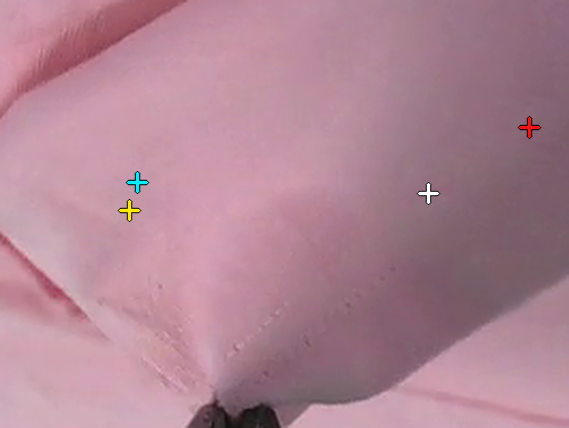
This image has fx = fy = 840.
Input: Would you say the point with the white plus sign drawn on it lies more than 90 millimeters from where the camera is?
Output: Yes.
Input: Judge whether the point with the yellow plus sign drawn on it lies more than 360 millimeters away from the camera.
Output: No.
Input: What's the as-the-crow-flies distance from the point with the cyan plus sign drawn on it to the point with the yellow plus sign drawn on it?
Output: 6 millimeters.
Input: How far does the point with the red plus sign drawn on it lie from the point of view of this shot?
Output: 135 millimeters.
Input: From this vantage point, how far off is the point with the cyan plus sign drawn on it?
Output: 151 millimeters.
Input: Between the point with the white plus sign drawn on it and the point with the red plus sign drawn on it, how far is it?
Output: 19 millimeters.
